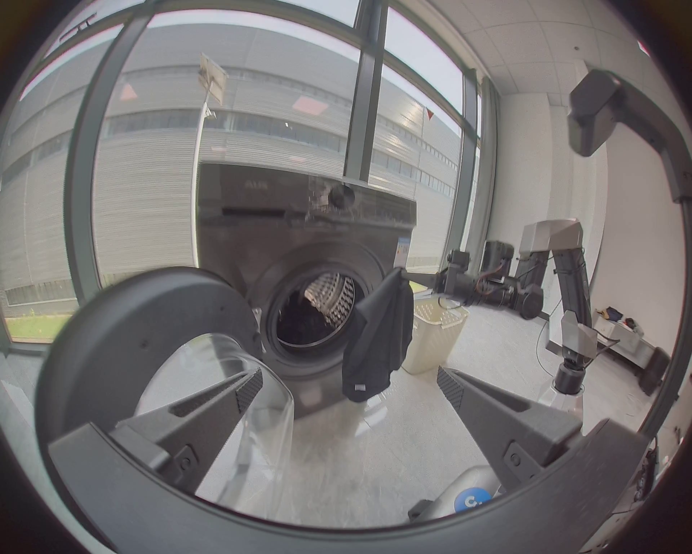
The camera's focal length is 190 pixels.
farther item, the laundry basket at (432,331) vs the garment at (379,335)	The laundry basket.
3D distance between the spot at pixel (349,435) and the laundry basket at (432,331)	573 mm.
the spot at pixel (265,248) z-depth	358 mm.
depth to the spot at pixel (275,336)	443 mm.
